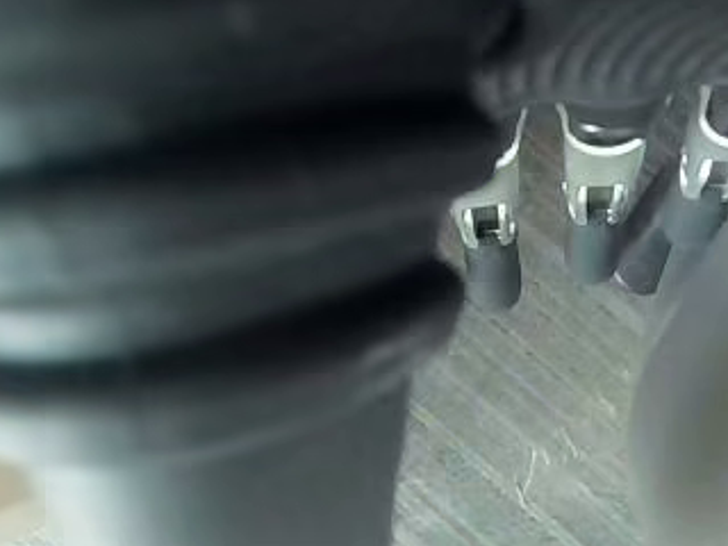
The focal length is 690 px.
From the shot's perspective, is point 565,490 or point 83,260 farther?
point 565,490

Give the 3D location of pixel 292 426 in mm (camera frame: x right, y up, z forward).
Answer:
(-7, -15, 65)

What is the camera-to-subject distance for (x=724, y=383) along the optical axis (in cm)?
13.6

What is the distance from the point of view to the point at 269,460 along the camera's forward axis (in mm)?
65

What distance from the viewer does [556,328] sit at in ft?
1.878

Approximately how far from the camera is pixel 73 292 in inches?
2.30

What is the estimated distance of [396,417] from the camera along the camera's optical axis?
0.073 m

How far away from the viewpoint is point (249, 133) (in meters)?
0.058

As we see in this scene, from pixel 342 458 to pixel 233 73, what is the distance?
3.7 cm

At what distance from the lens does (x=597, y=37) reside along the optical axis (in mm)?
76

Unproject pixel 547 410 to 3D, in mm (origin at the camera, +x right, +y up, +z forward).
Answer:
(162, -121, 582)

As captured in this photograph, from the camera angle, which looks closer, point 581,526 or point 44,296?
point 44,296

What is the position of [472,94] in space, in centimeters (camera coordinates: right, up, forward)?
(1.1, 1.7, 6.8)

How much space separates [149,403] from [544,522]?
59.9cm

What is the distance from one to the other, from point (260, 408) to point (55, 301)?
1.8cm

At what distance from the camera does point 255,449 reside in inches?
2.53

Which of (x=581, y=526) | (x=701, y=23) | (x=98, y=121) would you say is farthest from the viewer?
(x=581, y=526)

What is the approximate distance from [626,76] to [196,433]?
0.207 feet

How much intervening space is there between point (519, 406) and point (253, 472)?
0.552 meters

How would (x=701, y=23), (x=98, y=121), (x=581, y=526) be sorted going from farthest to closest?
(x=581, y=526) → (x=701, y=23) → (x=98, y=121)

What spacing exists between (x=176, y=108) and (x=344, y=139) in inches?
0.52

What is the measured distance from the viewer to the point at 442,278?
71 mm
